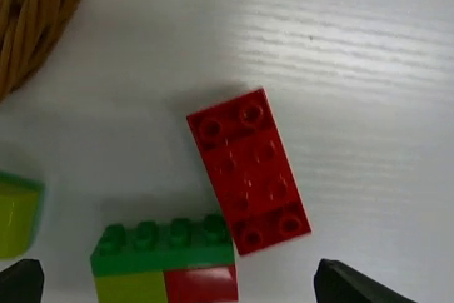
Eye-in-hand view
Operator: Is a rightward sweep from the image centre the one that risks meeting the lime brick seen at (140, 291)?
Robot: no
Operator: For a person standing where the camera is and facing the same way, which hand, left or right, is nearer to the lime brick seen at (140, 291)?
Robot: left
